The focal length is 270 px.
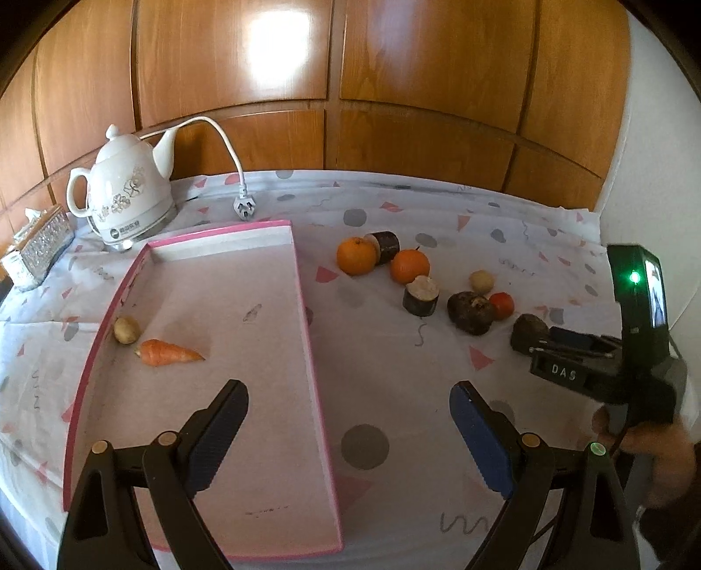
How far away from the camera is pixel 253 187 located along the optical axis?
41.6 centimetres

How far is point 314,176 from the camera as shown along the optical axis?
426 mm

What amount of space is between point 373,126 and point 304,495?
511mm

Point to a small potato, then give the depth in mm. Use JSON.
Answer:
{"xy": [126, 329], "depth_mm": 175}

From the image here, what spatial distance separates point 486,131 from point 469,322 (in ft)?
1.41

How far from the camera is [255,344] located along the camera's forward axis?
201 millimetres

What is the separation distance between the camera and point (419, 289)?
23.9 centimetres

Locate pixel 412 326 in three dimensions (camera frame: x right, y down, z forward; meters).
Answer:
(0.057, 0.019, 0.233)

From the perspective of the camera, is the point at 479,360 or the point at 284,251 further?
the point at 284,251

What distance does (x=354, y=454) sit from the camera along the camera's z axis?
0.489 ft

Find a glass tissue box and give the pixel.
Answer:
[37, 243]

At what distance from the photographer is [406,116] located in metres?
0.39

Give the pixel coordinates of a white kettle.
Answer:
(125, 199)

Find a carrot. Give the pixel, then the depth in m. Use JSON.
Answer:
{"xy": [168, 353], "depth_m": 0.171}

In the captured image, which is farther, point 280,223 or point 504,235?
point 504,235

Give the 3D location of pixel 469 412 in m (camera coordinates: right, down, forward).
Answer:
(0.045, 0.039, 0.087)

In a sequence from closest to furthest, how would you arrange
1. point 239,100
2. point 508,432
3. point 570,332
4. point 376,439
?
point 508,432 → point 376,439 → point 570,332 → point 239,100

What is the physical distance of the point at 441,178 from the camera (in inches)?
18.55

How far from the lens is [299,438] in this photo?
0.15 metres

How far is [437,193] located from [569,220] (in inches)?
14.17

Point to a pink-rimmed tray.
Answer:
[299, 308]

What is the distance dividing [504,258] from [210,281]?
377 millimetres
